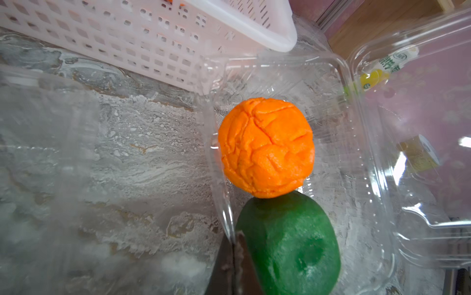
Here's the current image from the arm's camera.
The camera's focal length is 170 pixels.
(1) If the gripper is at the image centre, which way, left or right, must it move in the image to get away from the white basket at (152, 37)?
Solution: Right.
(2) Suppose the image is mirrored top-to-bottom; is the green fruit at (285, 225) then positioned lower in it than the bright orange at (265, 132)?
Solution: No.
